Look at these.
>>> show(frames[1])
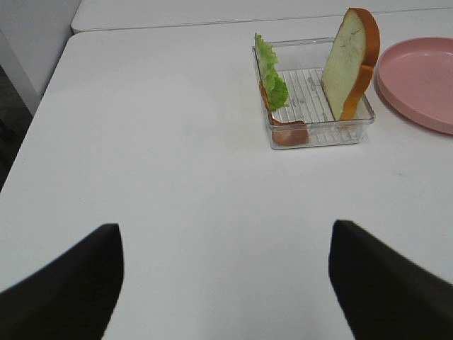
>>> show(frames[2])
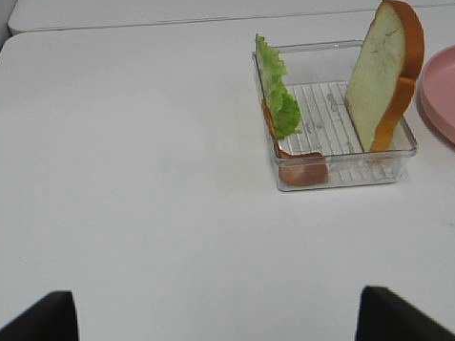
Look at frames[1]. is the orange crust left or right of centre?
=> right
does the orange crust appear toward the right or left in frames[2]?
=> right
